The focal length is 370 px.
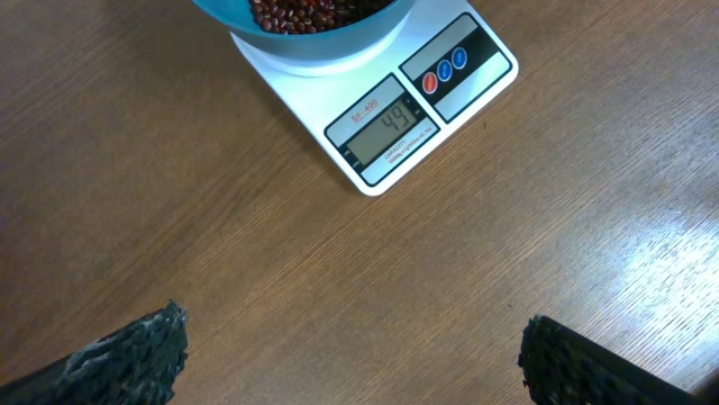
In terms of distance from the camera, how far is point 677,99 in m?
0.278

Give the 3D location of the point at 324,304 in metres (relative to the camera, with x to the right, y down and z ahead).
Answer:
(-0.027, 0.076, 0.274)

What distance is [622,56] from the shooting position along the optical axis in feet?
0.932

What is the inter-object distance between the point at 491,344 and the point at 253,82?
274 mm

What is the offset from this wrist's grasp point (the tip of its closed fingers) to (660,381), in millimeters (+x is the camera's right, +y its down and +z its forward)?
(53, -3, -33)

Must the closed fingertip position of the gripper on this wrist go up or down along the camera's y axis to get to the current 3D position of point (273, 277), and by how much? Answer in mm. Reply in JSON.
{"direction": "down", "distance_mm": 22}

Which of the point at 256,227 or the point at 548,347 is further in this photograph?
the point at 256,227

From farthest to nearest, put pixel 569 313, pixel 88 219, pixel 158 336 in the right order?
1. pixel 88 219
2. pixel 569 313
3. pixel 158 336

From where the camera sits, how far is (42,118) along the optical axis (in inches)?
11.93

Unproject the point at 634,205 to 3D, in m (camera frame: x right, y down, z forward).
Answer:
(0.206, 0.001, 0.271)

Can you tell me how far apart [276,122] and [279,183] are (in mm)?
50

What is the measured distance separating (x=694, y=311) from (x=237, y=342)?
336 mm

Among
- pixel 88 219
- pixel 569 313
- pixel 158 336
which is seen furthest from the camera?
pixel 88 219

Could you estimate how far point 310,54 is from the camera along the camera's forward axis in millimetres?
223

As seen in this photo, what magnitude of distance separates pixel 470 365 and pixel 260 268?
0.171 metres

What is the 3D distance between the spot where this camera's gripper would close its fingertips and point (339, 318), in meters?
0.185

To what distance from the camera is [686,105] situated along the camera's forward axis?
278 mm

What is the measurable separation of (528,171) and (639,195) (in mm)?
84

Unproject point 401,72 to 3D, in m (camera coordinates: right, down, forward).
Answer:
(0.030, -0.096, 0.268)

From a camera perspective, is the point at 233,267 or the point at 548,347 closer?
the point at 548,347

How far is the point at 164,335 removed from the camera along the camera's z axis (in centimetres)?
8.5

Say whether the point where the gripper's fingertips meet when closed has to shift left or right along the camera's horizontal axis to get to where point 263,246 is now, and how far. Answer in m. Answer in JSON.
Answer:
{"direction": "left", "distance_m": 0.073}

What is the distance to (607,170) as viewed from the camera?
0.275 meters

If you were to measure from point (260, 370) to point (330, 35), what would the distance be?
23.5 cm

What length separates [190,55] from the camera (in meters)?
0.303

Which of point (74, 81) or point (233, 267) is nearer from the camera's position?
point (233, 267)

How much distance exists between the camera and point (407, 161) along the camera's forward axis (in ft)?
0.878
